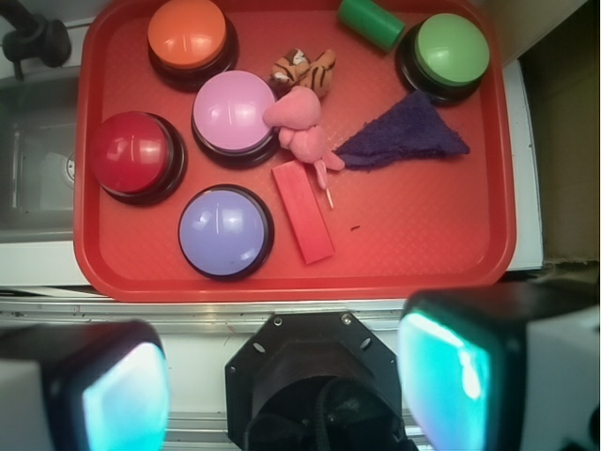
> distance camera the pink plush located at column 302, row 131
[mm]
The depth is 252 mm.
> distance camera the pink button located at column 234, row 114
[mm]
The depth is 255 mm.
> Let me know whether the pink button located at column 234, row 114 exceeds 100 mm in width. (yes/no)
No
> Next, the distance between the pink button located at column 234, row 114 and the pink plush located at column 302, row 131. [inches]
Straight line: 2.3 in.
